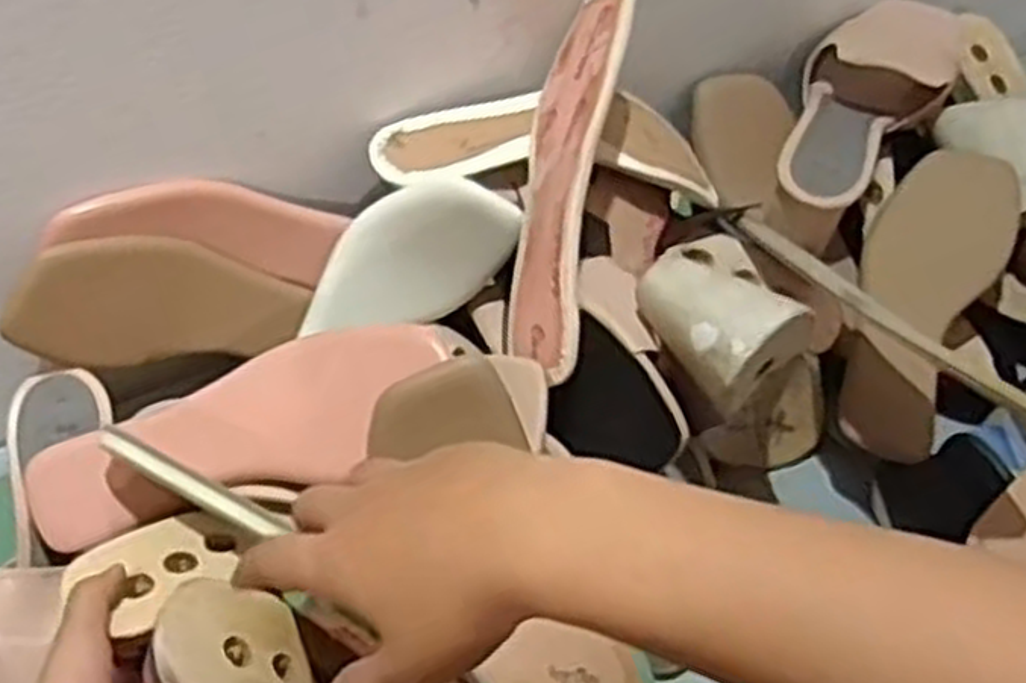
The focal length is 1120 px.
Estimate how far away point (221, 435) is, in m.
0.598
